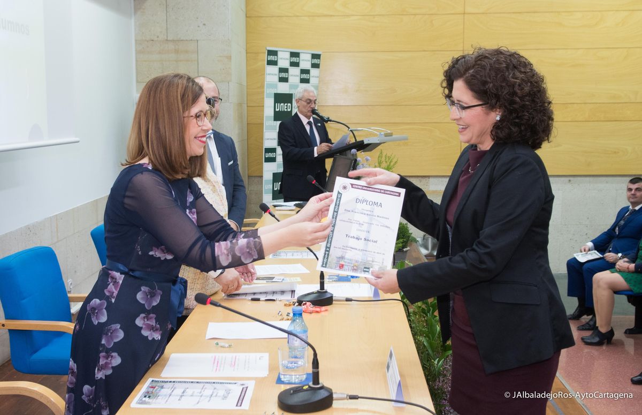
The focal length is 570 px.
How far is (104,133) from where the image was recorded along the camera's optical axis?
4.97 m

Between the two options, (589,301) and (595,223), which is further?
(595,223)

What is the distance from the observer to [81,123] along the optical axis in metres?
4.48

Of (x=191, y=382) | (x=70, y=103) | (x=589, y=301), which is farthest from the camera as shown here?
(x=589, y=301)

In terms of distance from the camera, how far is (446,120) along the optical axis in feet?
23.2

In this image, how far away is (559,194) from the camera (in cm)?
709

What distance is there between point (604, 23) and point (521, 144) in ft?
19.5

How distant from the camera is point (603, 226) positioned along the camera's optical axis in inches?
277

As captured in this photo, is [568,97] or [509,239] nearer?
[509,239]

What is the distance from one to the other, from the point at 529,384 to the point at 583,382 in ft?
8.08

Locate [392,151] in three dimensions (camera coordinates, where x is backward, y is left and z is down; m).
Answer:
(-7.11, -0.89, -0.69)

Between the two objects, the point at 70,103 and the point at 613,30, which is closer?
the point at 70,103

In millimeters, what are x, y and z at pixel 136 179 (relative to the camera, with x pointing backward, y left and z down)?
(-1940, 625, -96)

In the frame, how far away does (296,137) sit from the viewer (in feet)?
19.4

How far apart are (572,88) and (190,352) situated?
6340mm

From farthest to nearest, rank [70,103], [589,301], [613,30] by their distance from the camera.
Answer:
[613,30] > [589,301] > [70,103]

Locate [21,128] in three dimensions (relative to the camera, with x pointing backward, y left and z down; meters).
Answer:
(-3.17, 1.66, -0.44)

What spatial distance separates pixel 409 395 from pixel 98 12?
443 cm

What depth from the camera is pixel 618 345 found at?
469 cm

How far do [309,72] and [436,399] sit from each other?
15.6 feet

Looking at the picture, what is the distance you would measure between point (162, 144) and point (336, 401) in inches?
41.2

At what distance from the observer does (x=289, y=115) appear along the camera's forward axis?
678 centimetres

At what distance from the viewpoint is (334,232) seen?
6.86 feet
